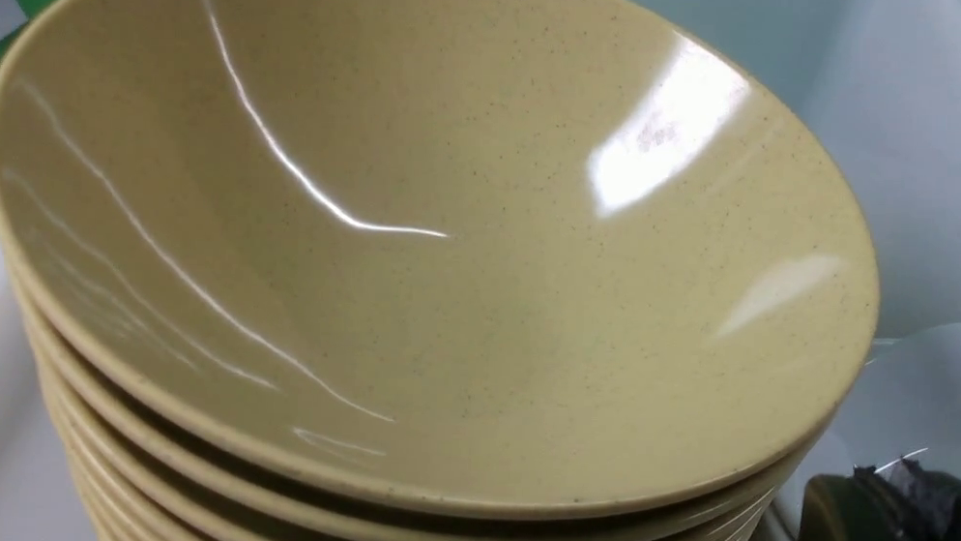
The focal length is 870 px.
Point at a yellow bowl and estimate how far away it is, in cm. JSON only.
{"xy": [422, 223], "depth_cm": 30.8}
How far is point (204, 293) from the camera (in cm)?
25.2
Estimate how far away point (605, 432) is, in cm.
24.9
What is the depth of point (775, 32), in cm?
56.7
